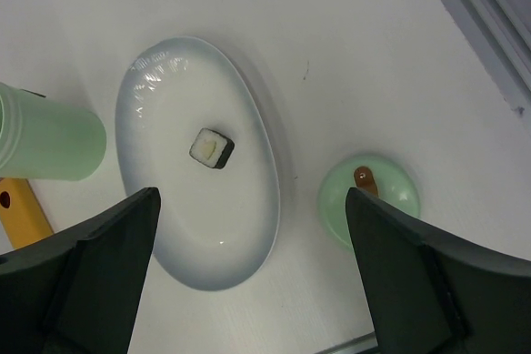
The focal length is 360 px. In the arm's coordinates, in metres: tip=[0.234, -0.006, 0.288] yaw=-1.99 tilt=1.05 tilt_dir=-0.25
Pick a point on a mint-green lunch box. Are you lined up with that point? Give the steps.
Mint-green lunch box: at (29, 144)
Going straight down, the gripper lands at: (320, 202)
Error right in the image: about -0.301 m
Error up in the image: about 0.065 m
Image right, in the arm's axes = (cos(yaw), sin(yaw)) = (cos(-1.99), sin(-1.99)) = (-0.407, -0.913)
Image up, in the arm's axes = (-sin(yaw), cos(yaw)) = (0.913, -0.407)
Move = error right * image right + error up * image up = -0.301 * (-0.407, -0.913) + 0.065 * (0.913, -0.407) = (0.182, 0.248) m
New position = tip + move = (0.234, -0.006) + (0.182, 0.248) = (0.416, 0.242) m
Distance to move = sqrt(0.182^2 + 0.248^2) = 0.308 m
Lined up (within 0.02 m)? 0.308 >= 0.02, so no
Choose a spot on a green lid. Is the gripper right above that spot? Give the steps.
Green lid: at (399, 190)
Going straight down, the gripper lands at: (320, 202)
Error right in the image: about 0.082 m
Error up in the image: about 0.012 m
Image right, in the arm's axes = (cos(yaw), sin(yaw)) = (cos(-1.99), sin(-1.99)) = (-0.407, -0.913)
Image up, in the arm's axes = (-sin(yaw), cos(yaw)) = (0.913, -0.407)
Move = error right * image right + error up * image up = 0.082 * (-0.407, -0.913) + 0.012 * (0.913, -0.407) = (-0.022, -0.080) m
New position = tip + move = (0.234, -0.006) + (-0.022, -0.080) = (0.212, -0.086) m
Distance to move = sqrt((-0.022)^2 + (-0.080)^2) = 0.083 m
Lined up (within 0.02 m)? 0.083 >= 0.02, so no
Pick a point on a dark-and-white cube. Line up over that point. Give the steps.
Dark-and-white cube: at (211, 148)
Going straight down, the gripper lands at: (320, 202)
Error right in the image: about -0.125 m
Error up in the image: about 0.065 m
Image right, in the arm's axes = (cos(yaw), sin(yaw)) = (cos(-1.99), sin(-1.99)) = (-0.407, -0.913)
Image up, in the arm's axes = (-sin(yaw), cos(yaw)) = (0.913, -0.407)
Move = error right * image right + error up * image up = -0.125 * (-0.407, -0.913) + 0.065 * (0.913, -0.407) = (0.110, 0.088) m
New position = tip + move = (0.234, -0.006) + (0.110, 0.088) = (0.344, 0.082) m
Distance to move = sqrt(0.110^2 + 0.088^2) = 0.141 m
Lined up already (within 0.02 m)? 0.141 >= 0.02, so no
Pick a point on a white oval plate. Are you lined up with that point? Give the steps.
White oval plate: at (197, 238)
Going straight down, the gripper lands at: (320, 202)
Error right in the image: about -0.153 m
Error up in the image: about -0.041 m
Image right, in the arm's axes = (cos(yaw), sin(yaw)) = (cos(-1.99), sin(-1.99)) = (-0.407, -0.913)
Image up, in the arm's axes = (-sin(yaw), cos(yaw)) = (0.913, -0.407)
Move = error right * image right + error up * image up = -0.153 * (-0.407, -0.913) + (-0.041) * (0.913, -0.407) = (0.025, 0.156) m
New position = tip + move = (0.234, -0.006) + (0.025, 0.156) = (0.259, 0.150) m
Distance to move = sqrt(0.025^2 + 0.156^2) = 0.158 m
Lined up (within 0.02 m)? 0.158 >= 0.02, so no
